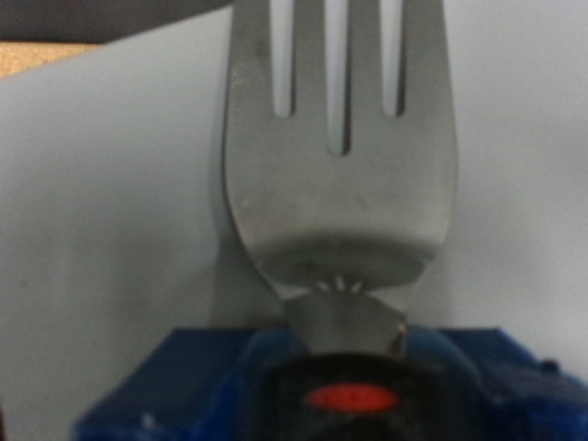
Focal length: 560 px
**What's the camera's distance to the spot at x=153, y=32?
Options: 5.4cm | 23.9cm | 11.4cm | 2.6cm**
11.4cm

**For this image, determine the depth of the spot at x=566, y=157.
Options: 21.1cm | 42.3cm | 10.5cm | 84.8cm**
10.5cm

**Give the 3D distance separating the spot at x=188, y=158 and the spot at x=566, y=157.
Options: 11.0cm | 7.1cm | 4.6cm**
7.1cm

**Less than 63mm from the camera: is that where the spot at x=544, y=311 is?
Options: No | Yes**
No

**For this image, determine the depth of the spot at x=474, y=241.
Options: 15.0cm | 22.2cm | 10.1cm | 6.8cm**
10.1cm

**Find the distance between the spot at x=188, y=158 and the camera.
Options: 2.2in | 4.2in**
4.2in

